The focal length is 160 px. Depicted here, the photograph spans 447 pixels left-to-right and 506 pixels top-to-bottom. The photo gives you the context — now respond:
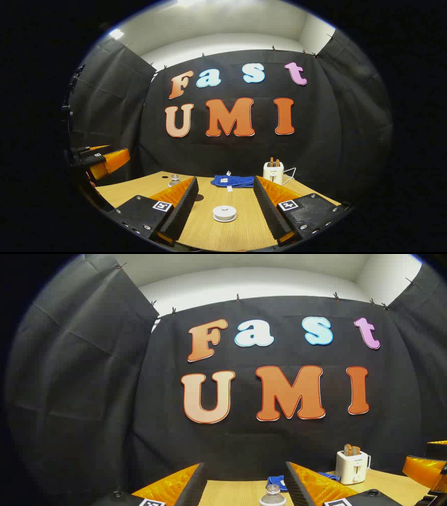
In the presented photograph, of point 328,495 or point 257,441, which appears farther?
point 257,441

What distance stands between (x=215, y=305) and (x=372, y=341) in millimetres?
1139

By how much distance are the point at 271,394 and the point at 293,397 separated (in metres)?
0.11

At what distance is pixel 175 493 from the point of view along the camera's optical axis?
8.3 cm

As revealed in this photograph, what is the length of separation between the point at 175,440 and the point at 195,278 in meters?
1.69

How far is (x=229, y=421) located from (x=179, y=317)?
3.199 ft

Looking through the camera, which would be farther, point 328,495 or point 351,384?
point 351,384

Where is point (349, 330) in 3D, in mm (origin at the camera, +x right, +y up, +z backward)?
(760, 377, -739)

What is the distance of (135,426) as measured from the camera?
0.81 metres

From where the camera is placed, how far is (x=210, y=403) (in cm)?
81.2

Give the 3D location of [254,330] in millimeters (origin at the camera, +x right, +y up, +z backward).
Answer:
(179, 345, -934)

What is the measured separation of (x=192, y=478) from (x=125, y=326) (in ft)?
3.63

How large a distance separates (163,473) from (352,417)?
108.5 centimetres

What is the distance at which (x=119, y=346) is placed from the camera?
2.649 ft

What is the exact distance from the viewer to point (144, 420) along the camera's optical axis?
0.83 metres

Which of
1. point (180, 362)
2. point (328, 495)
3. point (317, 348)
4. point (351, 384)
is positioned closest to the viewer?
point (328, 495)

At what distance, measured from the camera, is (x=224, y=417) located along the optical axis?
766 mm

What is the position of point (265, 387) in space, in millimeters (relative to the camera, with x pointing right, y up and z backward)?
(205, -42, -763)

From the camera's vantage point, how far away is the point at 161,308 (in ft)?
4.42

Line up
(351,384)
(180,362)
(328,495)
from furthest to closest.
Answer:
(180,362)
(351,384)
(328,495)

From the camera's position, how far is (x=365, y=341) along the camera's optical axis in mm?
662

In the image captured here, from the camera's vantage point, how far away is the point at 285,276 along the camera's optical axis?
3.813ft

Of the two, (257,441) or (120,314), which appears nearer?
(257,441)
